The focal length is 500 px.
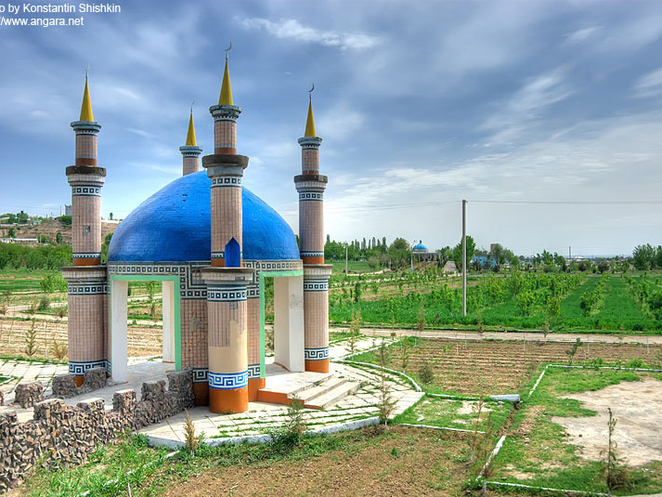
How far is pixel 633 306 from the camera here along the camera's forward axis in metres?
32.2

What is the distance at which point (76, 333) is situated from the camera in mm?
12461

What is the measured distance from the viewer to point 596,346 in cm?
1898

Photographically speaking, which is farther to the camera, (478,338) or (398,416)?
(478,338)

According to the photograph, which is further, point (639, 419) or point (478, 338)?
point (478, 338)

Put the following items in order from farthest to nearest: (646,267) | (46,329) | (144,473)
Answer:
1. (646,267)
2. (46,329)
3. (144,473)

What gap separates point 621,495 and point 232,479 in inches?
222

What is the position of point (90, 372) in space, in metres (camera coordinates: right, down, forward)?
(-5.71, 2.94, 12.01)

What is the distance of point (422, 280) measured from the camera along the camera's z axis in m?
49.4

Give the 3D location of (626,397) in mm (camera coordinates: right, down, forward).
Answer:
(7069, 3557, 11784)

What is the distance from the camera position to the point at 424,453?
28.2ft

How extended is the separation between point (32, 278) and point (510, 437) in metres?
59.5

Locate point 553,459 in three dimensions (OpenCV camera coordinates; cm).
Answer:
(367, 347, 814)

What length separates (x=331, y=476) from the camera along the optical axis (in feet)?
25.6

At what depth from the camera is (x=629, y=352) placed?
17.6 metres

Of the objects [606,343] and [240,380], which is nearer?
[240,380]

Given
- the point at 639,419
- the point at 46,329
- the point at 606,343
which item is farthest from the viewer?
the point at 46,329

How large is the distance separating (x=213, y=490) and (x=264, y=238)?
632 centimetres

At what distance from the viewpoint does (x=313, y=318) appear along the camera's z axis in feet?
45.9

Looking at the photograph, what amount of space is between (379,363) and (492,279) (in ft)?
94.1

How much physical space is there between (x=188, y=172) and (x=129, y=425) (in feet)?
29.1

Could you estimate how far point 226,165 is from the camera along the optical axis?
11115mm

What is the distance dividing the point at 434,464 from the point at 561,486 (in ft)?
6.30
